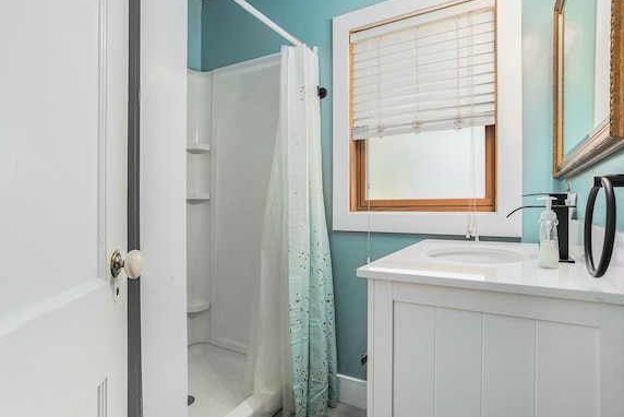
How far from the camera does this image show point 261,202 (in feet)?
6.43

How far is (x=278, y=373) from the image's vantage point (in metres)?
1.54

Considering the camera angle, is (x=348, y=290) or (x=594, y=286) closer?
(x=594, y=286)

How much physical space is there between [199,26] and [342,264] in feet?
6.06

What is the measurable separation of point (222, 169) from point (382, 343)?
159cm

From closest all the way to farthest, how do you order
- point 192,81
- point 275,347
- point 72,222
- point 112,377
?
1. point 72,222
2. point 112,377
3. point 275,347
4. point 192,81

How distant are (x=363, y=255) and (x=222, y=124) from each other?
1.22 m

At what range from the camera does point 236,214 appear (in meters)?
2.06

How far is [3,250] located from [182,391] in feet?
2.51

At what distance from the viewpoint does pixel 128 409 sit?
666 mm

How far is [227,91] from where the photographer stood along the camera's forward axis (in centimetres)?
207

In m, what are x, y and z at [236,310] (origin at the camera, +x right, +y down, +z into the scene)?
(-0.46, 0.63, 2.03)

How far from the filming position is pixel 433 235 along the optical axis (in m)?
1.47

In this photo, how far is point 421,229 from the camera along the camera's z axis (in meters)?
1.48

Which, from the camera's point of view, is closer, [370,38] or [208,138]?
[370,38]

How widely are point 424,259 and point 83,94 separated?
902 mm

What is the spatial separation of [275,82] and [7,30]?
165cm

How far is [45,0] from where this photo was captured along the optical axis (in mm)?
417

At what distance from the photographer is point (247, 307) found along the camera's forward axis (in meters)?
1.99

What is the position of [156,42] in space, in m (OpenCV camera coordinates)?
(-0.40, -0.43, 0.86)

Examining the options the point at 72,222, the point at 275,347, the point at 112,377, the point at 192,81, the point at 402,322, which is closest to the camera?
the point at 72,222

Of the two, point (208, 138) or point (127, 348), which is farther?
point (208, 138)

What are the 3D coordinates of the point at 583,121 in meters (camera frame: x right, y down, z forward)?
(0.71, -0.23, 0.84)
